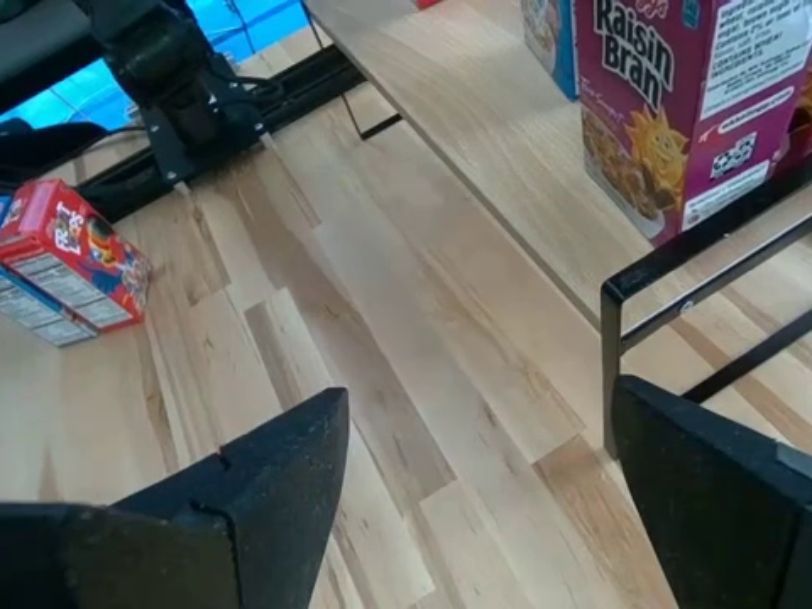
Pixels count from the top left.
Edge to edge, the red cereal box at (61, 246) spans 8.0 centimetres.
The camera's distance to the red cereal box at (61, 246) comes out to 43.8 centimetres.
